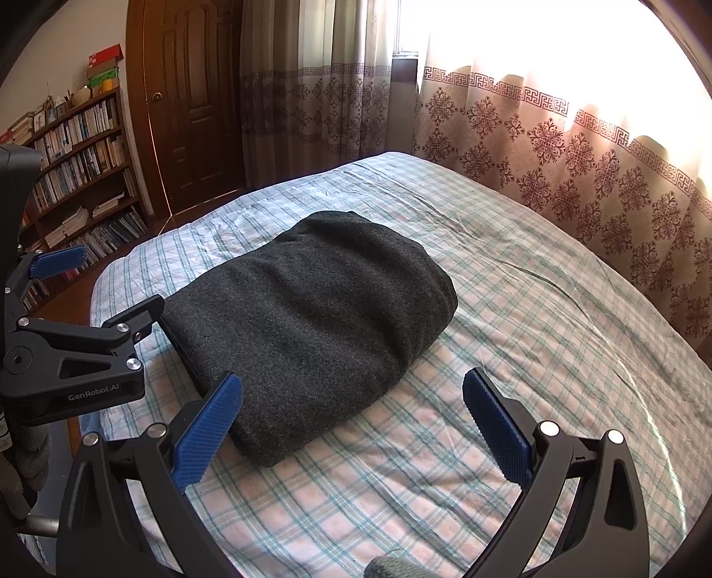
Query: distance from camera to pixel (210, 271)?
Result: Close to 25.8 cm.
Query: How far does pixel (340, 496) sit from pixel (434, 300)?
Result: The distance is about 19.7 cm.
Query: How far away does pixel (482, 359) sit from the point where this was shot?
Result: It's about 28.0 cm away.
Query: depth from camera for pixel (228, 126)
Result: Depth: 155.7 cm.
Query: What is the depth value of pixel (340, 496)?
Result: 17.5 cm or so.
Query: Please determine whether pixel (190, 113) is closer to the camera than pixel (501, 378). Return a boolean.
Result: False
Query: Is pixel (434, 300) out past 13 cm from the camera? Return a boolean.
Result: True
